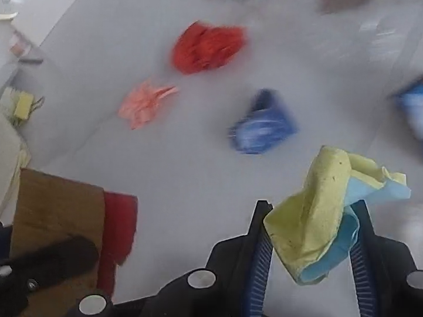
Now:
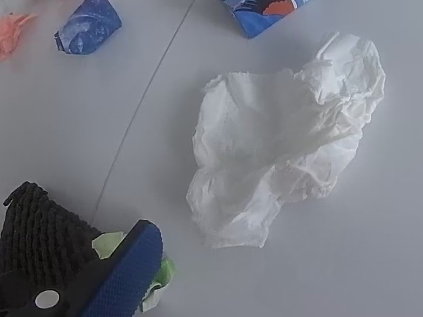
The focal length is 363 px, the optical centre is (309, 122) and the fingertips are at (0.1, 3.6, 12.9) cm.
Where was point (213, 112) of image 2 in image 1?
[415, 236]
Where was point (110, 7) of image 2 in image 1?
[289, 113]
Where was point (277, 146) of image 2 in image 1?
out of view
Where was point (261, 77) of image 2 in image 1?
out of view
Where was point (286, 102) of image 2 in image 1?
out of view
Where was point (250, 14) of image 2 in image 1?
out of view
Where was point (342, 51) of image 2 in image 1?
out of view
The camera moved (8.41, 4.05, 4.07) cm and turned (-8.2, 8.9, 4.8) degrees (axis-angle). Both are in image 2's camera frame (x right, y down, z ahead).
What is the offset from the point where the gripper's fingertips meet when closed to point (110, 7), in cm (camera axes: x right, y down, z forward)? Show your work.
In image 1: (289, 113)
Lens distortion: too large to triangulate
Estimated depth ≈ 22.7 cm
Right of the camera ≈ -14.5 cm
Down from the camera ≈ -8.5 cm
Offset = (right, down, depth) - fingertips = (-14.5, -8.5, 22.7) - (0.1, 3.6, 12.9) = (-14.6, -12.1, 9.8) cm
Would closing now pinch that exact spot? no
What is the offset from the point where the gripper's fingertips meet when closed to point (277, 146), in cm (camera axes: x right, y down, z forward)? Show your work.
In image 1: out of view, so can't triangulate
Estimated depth ≈ 17.4 cm
Right of the camera = (x - centre x) · depth / focal length = (277 - 309) · 17.4 / 363 = -1.5 cm
Down from the camera = (y - centre y) · depth / focal length = (146 - 122) · 17.4 / 363 = 1.2 cm
Offset = (right, down, depth) - fingertips = (-1.5, 1.2, 17.4) - (0.1, 3.6, 12.9) = (-1.6, -2.4, 4.5) cm
Would closing now pinch that exact spot? no
